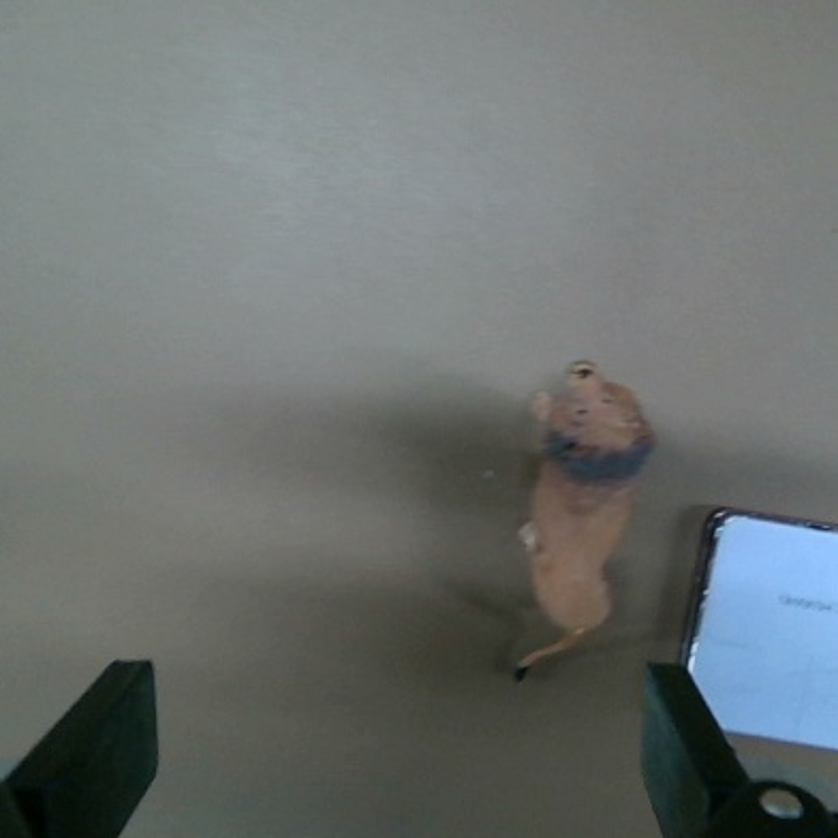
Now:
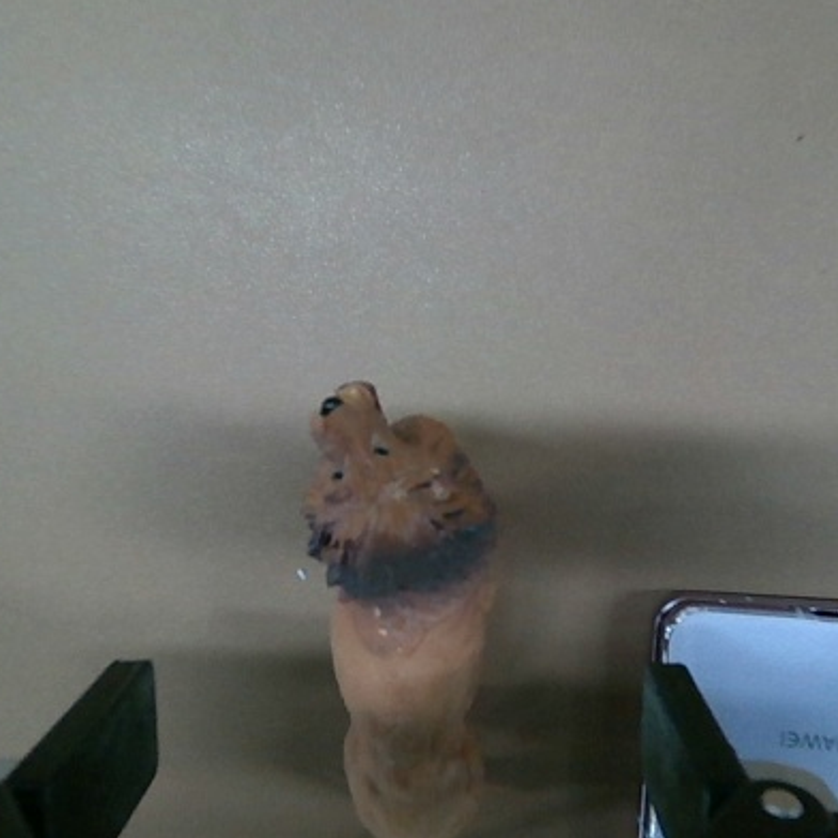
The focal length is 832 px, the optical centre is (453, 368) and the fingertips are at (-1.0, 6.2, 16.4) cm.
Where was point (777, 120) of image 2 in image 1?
[820, 219]
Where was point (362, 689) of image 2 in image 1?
[558, 534]
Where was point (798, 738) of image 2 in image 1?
[790, 600]
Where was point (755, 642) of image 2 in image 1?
[770, 540]
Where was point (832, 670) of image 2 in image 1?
[815, 560]
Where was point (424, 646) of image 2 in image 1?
[601, 511]
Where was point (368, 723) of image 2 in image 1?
[560, 554]
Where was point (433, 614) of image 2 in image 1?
[616, 492]
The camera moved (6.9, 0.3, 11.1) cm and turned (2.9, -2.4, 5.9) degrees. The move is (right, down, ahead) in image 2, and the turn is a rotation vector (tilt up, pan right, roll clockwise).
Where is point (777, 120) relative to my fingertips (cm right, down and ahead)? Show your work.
In image 1: (820, 219)
Lens distortion: small
With the camera's turn undone = (820, 219) rotated by (-2.9, 2.4, -5.9) degrees = (843, 221)
Shift in y = 221 - 120 = 101 px
Pixels from centre = 221 - 368 = -147 px
Depth = (focal length * move down - pixels from centre * move ahead) / shift = (832 * 0.3 - (-147) * 11.1) / 101 = (249.6 - (-1631.7)) / 101 = 1881.3 / 101 = 18.6 cm
Right of the camera = (x - centre x) * depth / focal length = (777 - 453) * 18.6 / 832 = 7.2 cm
Down from the camera = (y - centre y) * depth / focal length = (120 - 368) * 18.6 / 832 = -5.5 cm
From the fingertips = (right, down, depth) - fingertips = (7.2, -5.5, 18.6) - (-1.0, 6.2, 16.4) = (8.2, -11.7, 2.2) cm
If I closed now, would that point be between the fingertips? no
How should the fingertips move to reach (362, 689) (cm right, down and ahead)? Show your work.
In image 1: (558, 534)
Lens distortion: small
With the camera's turn undone = (558, 534) rotated by (-2.9, 2.4, -5.9) degrees = (614, 566)
Shift in x = 614 - 362 = 252 px
Pixels from centre = 614 - 453 = 161 px
Depth = (focal length * move right - pixels from centre * move ahead) / shift = (832 * 6.9 - 161 * 11.1) / 252 = (5740.8 - 1787.1) / 252 = 3953.7 / 252 = 15.7 cm
Right of the camera = (x - centre x) * depth / focal length = (362 - 453) * 15.7 / 832 = -1.7 cm
Down from the camera = (y - centre y) * depth / focal length = (689 - 368) * 15.7 / 832 = 6.1 cm
From the fingertips = (right, down, depth) - fingertips = (-1.7, 6.1, 15.7) - (-1.0, 6.2, 16.4) = (-0.7, -0.1, -0.7) cm
If I closed now, would that point be between the fingertips? yes
